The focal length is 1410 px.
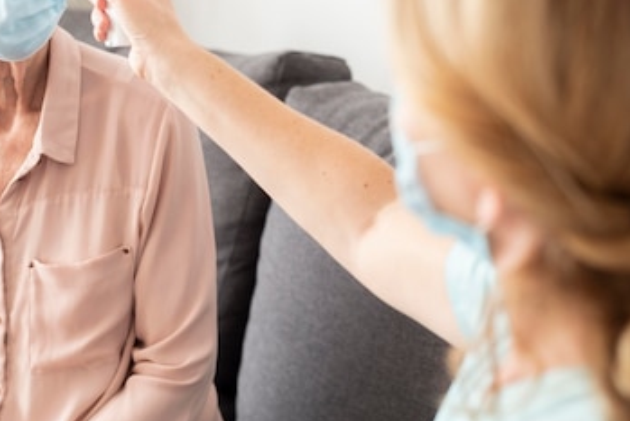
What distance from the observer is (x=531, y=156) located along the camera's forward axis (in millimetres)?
838

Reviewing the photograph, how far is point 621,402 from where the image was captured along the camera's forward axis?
0.86m

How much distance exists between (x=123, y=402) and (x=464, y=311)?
662 millimetres

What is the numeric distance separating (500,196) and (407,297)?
16.8 inches

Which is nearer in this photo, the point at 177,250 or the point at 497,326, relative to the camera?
the point at 497,326

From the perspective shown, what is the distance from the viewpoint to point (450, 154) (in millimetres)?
893

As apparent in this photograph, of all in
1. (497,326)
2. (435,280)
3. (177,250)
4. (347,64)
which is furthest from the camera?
(347,64)

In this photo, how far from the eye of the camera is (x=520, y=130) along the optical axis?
83 centimetres

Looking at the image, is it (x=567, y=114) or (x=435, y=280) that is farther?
(x=435, y=280)

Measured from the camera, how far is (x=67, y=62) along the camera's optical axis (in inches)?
69.6

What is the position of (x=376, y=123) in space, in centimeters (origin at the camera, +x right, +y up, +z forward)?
(9, 12, 201)

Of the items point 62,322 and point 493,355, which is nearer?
point 493,355

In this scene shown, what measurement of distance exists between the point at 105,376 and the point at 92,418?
0.06 metres

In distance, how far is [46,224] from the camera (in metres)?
1.75

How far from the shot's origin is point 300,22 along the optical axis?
2.59 meters

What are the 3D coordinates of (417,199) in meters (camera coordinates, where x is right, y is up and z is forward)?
(0.07, 0.01, 0.94)

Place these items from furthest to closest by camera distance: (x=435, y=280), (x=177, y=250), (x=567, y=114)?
(x=177, y=250)
(x=435, y=280)
(x=567, y=114)

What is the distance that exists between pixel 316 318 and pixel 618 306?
1.10 m

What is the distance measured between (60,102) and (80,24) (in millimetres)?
997

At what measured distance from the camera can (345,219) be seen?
1.37 meters

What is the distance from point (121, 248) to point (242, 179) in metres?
0.49

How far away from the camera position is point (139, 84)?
1.78 meters

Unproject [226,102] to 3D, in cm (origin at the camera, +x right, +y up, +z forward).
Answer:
(-9, 11, 139)
